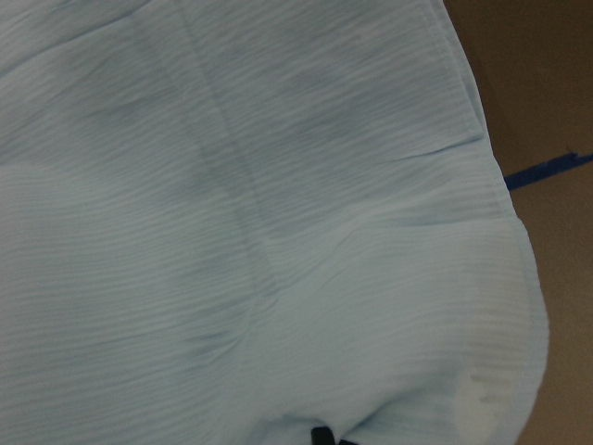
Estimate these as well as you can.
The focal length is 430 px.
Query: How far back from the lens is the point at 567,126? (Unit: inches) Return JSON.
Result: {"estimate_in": 10.5}
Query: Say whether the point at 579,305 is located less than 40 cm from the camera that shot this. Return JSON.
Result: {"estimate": true}
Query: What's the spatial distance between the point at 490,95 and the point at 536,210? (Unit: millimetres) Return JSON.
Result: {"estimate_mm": 81}
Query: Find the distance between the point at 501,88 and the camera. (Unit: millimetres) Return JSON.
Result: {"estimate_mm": 270}
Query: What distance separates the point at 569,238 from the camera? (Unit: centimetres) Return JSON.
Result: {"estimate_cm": 28.0}
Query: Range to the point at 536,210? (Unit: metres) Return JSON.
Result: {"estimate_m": 0.280}
